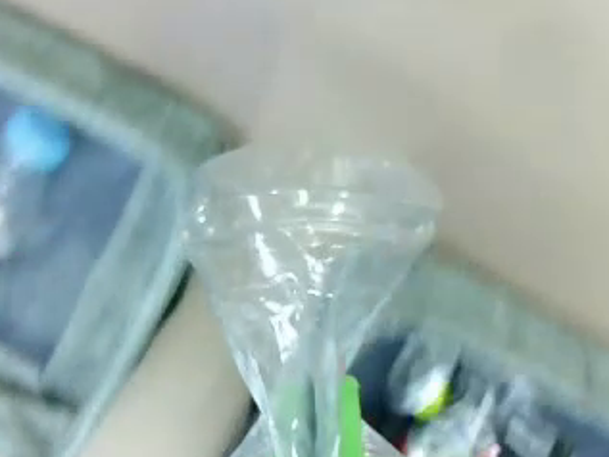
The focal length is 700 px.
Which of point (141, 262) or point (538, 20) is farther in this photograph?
point (141, 262)

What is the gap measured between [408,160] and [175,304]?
150 millimetres

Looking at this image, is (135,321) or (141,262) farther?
(141,262)

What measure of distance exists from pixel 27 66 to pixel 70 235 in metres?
0.121

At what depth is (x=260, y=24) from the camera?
33.2cm

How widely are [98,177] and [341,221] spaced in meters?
0.252

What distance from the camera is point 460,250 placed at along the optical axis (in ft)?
1.212

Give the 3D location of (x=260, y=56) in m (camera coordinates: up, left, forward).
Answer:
(0.084, 0.021, 0.338)

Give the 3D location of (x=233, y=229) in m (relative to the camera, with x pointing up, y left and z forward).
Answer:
(0.000, 0.014, 0.138)

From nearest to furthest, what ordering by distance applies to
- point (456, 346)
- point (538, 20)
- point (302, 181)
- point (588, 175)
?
point (302, 181), point (456, 346), point (538, 20), point (588, 175)

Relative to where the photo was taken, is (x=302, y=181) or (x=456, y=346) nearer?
(x=302, y=181)

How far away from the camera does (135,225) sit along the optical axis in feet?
1.199

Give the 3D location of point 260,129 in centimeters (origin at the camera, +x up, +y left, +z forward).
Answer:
(5.0, 2.2, 35.2)

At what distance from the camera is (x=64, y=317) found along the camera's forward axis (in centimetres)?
39.0

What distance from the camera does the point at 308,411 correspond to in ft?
0.391

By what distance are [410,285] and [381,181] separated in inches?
7.25

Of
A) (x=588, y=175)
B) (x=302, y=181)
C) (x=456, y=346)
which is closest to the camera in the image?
(x=302, y=181)

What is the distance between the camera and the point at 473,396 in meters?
0.354

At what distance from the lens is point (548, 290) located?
37.6 centimetres

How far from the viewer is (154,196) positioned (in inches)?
14.04

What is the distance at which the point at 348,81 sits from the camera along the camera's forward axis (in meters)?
0.341

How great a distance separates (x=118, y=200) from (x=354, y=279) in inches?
10.08

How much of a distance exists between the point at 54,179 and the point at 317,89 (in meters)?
0.147
